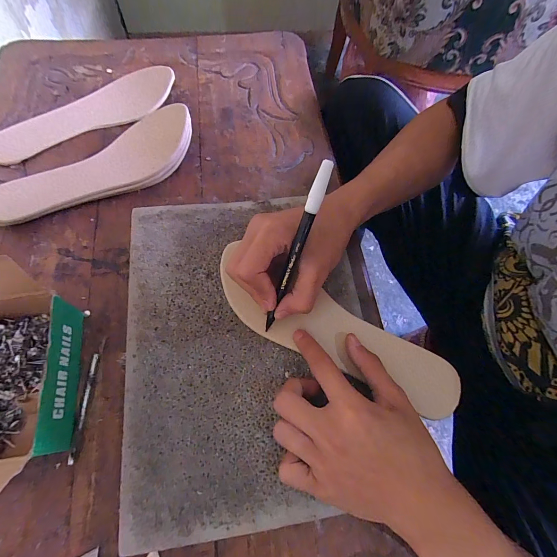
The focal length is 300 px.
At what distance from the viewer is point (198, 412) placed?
24.6 cm

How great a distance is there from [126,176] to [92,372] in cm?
21.1

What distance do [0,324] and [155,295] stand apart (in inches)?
5.21

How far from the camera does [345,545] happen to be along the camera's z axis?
0.230 metres

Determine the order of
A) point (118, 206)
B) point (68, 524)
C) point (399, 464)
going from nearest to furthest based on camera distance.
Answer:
point (399, 464) < point (68, 524) < point (118, 206)

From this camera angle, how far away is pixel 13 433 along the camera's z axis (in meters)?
0.239

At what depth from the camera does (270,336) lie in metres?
0.271

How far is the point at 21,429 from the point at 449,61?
904 millimetres

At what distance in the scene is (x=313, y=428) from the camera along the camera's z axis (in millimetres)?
210

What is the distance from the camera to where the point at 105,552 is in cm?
21.9

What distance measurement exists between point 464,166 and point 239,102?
0.994ft

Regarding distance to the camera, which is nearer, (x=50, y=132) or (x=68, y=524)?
(x=68, y=524)

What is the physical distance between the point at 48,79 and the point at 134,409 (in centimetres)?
47.1

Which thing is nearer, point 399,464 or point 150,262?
point 399,464

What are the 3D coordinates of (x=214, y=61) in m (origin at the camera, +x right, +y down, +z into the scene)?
(-0.099, -0.334, 0.458)

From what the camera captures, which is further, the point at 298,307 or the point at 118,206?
the point at 118,206

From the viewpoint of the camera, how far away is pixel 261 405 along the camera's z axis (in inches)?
9.90

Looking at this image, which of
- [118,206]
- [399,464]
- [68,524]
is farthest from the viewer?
[118,206]

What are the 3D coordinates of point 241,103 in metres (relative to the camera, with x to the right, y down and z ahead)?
(-0.052, -0.247, 0.420)

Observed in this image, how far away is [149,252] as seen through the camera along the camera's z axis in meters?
0.301

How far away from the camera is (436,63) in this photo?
0.641 meters

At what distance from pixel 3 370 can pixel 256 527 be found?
0.233 m

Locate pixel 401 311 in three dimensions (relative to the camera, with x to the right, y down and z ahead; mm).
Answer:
(310, 83, 750)
